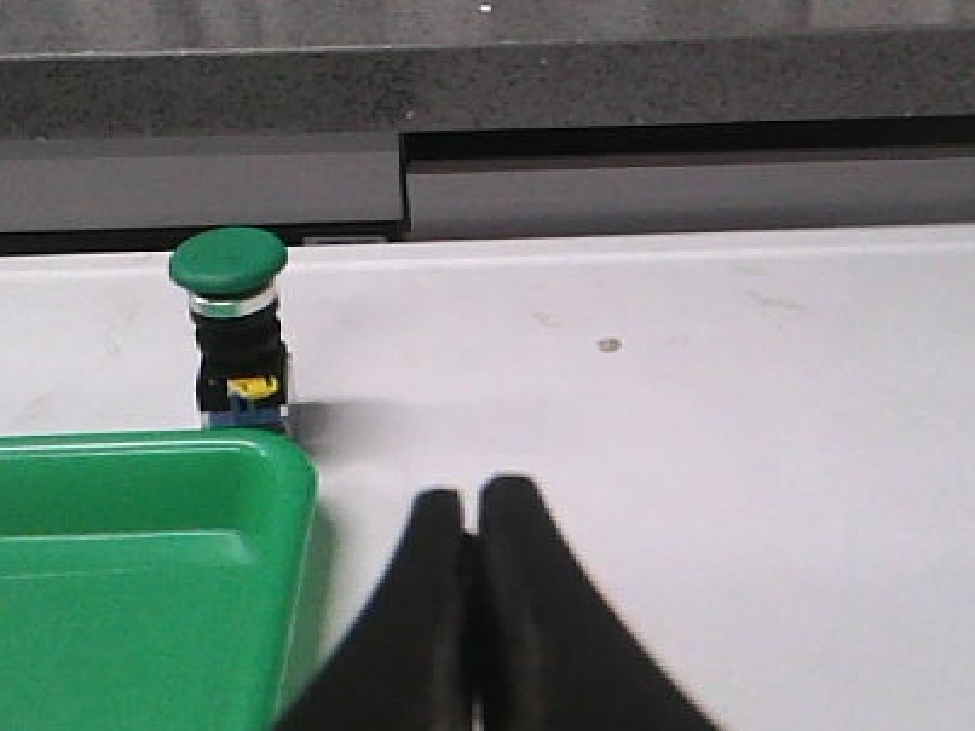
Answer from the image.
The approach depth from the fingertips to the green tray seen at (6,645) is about 0.187 m.
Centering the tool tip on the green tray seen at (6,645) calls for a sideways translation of 0.137 m to the left.
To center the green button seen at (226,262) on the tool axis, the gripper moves 0.083 m to the left and 0.070 m down.
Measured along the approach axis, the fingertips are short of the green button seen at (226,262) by 0.264 m.
